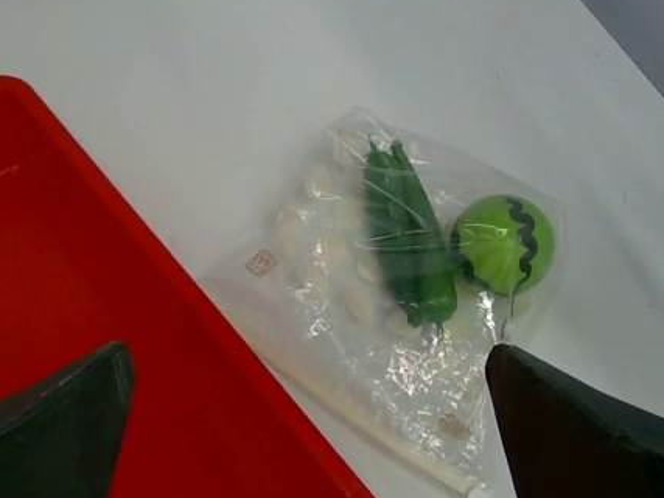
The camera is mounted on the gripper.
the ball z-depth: 46.3 cm
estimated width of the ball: 8.0 cm
